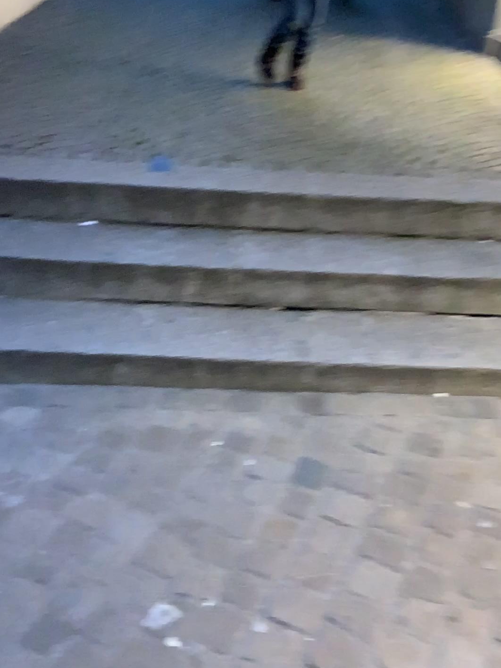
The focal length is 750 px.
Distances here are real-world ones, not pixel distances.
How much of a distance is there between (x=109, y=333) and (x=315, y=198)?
0.87 meters

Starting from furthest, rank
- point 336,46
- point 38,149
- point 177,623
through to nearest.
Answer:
point 336,46 → point 38,149 → point 177,623

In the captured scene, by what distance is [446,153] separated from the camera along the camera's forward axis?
9.82 feet

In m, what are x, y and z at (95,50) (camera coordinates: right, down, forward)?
(-0.87, -1.59, 4.10)

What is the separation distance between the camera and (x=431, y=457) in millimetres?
1963

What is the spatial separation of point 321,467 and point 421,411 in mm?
395

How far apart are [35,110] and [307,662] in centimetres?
247

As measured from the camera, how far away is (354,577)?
1599mm

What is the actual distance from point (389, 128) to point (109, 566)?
234 cm

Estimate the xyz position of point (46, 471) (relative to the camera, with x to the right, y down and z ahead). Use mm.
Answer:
(-491, 329, 1823)

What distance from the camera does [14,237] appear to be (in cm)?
228

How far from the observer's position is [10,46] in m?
3.98

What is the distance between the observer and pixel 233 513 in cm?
174

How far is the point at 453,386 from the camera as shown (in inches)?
88.2

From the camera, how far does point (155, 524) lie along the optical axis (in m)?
1.69

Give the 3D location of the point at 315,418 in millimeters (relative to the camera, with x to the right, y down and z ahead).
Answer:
(175, 227, 2073)

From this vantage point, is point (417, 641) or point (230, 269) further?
point (230, 269)

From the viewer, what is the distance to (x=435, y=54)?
14.9ft

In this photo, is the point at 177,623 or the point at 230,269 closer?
the point at 177,623

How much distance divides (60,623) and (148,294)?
1.09 metres

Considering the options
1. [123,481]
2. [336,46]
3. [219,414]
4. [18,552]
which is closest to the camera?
[18,552]

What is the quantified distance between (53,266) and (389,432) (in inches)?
43.8

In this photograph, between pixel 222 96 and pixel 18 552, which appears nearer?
pixel 18 552
